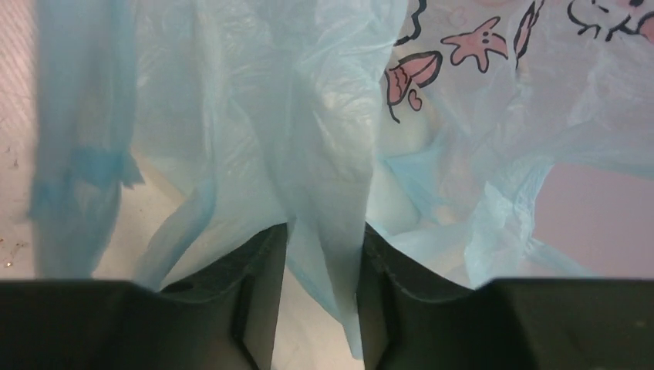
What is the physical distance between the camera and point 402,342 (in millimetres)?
60

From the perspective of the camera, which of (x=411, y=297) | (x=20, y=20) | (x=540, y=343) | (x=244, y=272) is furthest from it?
(x=20, y=20)

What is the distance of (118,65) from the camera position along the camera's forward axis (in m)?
0.191

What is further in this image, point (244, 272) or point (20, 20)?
point (20, 20)

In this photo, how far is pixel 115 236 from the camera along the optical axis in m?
0.203

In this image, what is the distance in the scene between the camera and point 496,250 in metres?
0.227

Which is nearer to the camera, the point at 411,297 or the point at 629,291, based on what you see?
the point at 629,291

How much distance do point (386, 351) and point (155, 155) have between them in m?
0.189

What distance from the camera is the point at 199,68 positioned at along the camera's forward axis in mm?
195

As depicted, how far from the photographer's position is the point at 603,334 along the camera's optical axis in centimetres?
3.0

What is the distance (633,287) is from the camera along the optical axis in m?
0.033

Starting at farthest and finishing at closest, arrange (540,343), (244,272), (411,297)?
(244,272), (411,297), (540,343)

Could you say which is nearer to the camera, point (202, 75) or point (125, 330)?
point (125, 330)

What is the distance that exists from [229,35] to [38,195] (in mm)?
138

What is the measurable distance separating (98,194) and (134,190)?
0.063 feet

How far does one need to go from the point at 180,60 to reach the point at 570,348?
0.709ft

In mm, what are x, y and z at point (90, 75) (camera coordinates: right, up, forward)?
(-132, 62, 187)

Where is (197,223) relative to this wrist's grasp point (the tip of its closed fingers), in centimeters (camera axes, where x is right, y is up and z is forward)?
(-7.9, -0.7, 6.7)

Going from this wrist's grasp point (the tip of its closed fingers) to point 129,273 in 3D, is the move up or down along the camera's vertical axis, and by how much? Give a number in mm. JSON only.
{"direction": "down", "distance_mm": 38}

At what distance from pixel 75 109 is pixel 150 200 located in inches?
2.59

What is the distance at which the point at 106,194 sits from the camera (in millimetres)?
200

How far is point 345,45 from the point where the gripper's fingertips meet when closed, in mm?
86

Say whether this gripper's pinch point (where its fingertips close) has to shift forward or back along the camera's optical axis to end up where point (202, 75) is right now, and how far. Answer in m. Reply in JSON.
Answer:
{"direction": "forward", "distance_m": 0.046}

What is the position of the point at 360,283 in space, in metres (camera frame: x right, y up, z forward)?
(0.012, -0.034, 0.115)

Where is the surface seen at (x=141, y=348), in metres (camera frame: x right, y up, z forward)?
(-0.021, -0.019, 0.038)

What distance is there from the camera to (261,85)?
0.185 metres

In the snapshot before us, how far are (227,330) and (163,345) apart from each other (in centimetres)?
1.8
